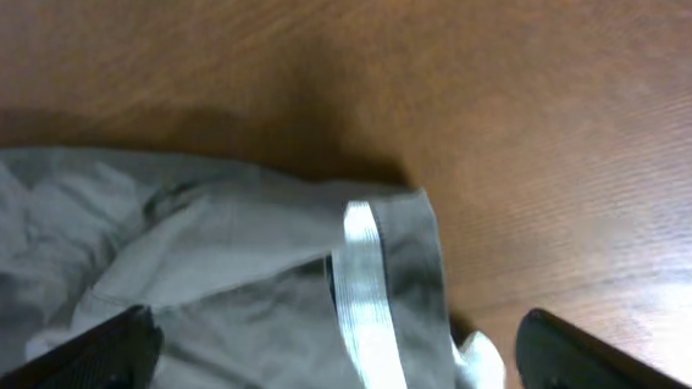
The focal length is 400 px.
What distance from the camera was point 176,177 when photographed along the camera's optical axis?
0.708ft

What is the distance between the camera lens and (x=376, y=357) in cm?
20.2

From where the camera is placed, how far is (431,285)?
0.631 ft

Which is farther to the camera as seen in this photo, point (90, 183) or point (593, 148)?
point (90, 183)

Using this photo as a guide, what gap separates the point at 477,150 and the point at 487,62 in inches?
1.54

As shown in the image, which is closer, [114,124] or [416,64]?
[416,64]

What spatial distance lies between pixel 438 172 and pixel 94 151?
199 mm

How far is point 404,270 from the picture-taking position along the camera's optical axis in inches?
7.62

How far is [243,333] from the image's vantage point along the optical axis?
0.221 meters

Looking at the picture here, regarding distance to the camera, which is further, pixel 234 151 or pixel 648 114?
pixel 234 151

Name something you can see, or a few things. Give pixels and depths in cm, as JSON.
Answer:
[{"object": "white strip", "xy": [365, 294], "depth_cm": 19.6}]

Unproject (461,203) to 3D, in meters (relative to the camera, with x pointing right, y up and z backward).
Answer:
(0.055, -0.004, -0.190)

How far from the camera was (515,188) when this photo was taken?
0.182 meters

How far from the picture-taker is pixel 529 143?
17.7 cm

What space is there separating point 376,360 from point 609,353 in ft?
0.477

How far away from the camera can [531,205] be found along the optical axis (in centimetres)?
18.2

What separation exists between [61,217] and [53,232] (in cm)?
1.7

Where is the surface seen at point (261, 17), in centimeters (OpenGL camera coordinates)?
(-4.3, 9.0, -19.8)
